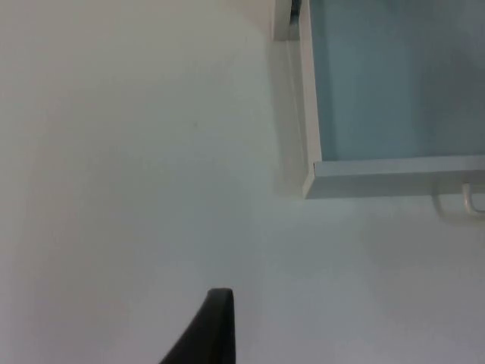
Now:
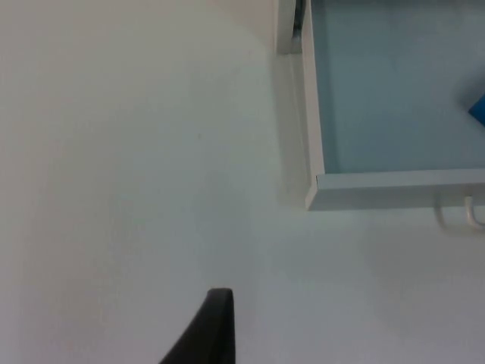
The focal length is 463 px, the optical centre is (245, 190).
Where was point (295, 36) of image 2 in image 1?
[292, 22]
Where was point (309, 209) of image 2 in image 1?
[306, 197]
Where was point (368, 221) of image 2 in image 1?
[366, 209]
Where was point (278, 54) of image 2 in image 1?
[275, 40]
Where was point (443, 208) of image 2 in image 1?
[441, 196]
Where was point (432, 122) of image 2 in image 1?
[431, 109]
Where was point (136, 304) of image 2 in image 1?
[132, 293]
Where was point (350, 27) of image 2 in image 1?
[348, 13]
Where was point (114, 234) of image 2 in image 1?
[109, 223]
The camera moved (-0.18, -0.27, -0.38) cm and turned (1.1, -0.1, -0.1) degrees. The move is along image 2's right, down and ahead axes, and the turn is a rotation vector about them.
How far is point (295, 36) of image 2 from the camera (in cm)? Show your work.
Same point in image 1: (292, 22)
Lens distortion: small
Corrected for the turn = (292, 22) rotated by (-1.1, 0.1, 0.1) degrees = (293, 32)
Disparity in y = 32 - 36 = -4 px, too small to triangulate
Depth ~ 46.1 cm
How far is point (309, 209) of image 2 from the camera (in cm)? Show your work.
Same point in image 1: (306, 197)
Lens distortion: small
Corrected for the turn = (306, 197) rotated by (-1.1, 0.1, 0.1) degrees = (307, 206)
Disparity in y = 206 - 209 = -3 px, too small to triangulate
Depth ~ 40.5 cm
